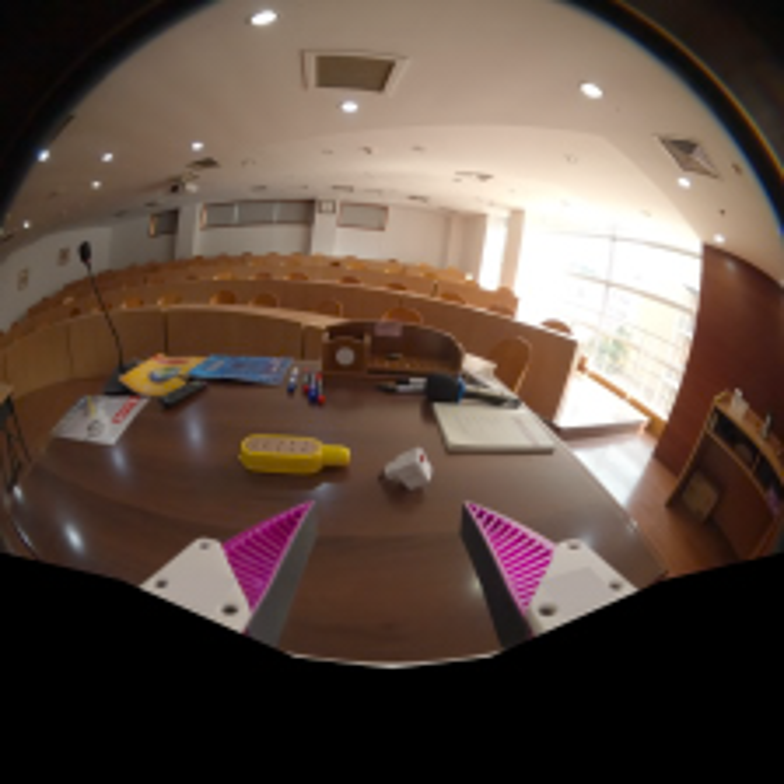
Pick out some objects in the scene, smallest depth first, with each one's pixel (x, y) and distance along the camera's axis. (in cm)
black remote control: [187, 390]; 61.6 cm
white notebook: [463, 428]; 64.2 cm
yellow booklet: [162, 372]; 69.2 cm
black microphone: [439, 386]; 75.7 cm
blue booklet: [222, 369]; 77.8 cm
wooden desk organizer: [348, 348]; 81.9 cm
wooden chair: [512, 355]; 221.9 cm
wooden chair: [404, 313]; 282.8 cm
wooden chair: [267, 299]; 303.7 cm

